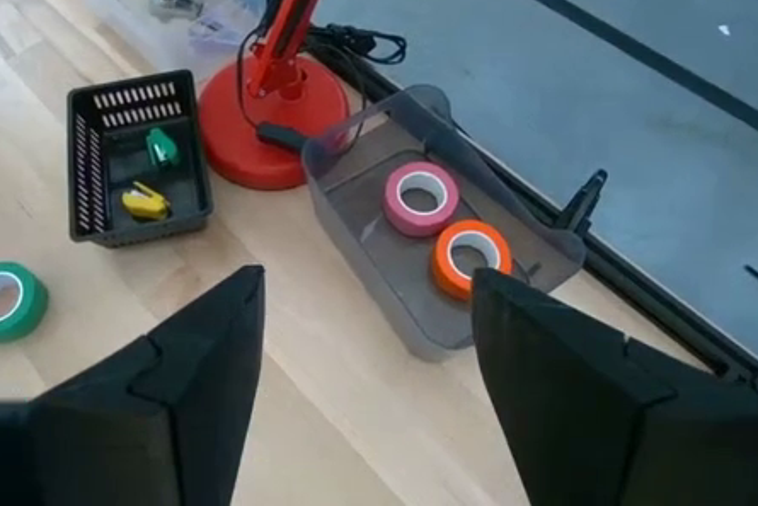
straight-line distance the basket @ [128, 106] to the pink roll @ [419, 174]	279 mm.
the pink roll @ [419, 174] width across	63 mm.
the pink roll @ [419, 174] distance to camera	485 mm.
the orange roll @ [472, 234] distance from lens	457 mm.
